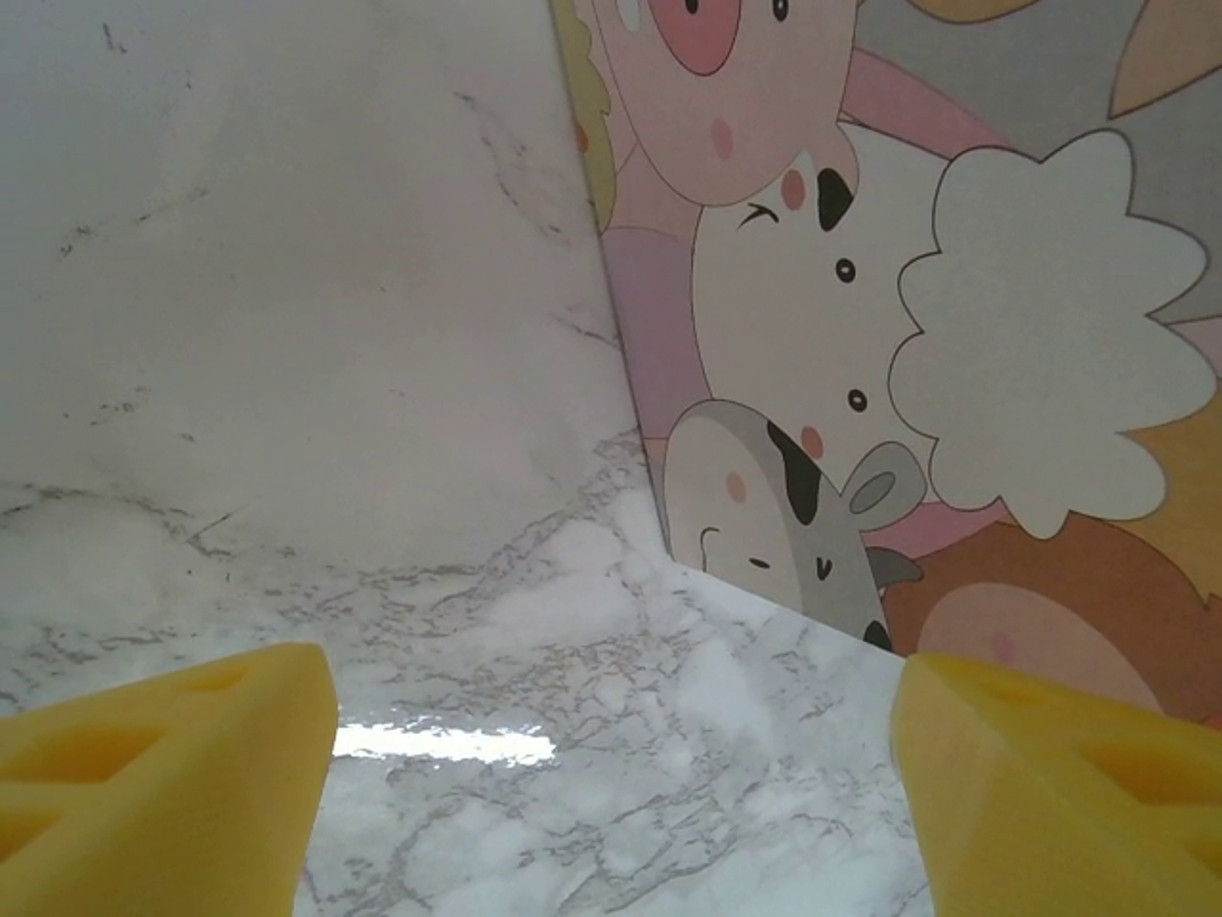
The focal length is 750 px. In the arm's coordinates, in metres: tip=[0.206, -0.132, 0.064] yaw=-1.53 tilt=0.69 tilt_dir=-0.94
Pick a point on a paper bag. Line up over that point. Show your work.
Paper bag: at (917, 325)
Spot straight below the gripper: (452, 576)
Error right in the picture ≈ 0.036 m
Error up in the picture ≈ 0.047 m
Picture right, in the arm's axes = (cos(yaw), sin(yaw)) = (cos(-1.53), sin(-1.53)) = (0.041, -0.999)
Picture up, in the arm's axes = (-sin(yaw), cos(yaw)) = (0.999, 0.041)
Move = error right × picture right + error up × picture up = 0.036 × (0.041, -0.999) + 0.047 × (0.999, 0.041) = (0.048, -0.034) m
Goal = tip + move = (0.206, -0.132) + (0.048, -0.034) = (0.254, -0.166) m
Distance to move = √(0.048² + (-0.034)²) = 0.059 m
Lined up to begin with (within 0.02 m)? 0.059 ≥ 0.02, so no
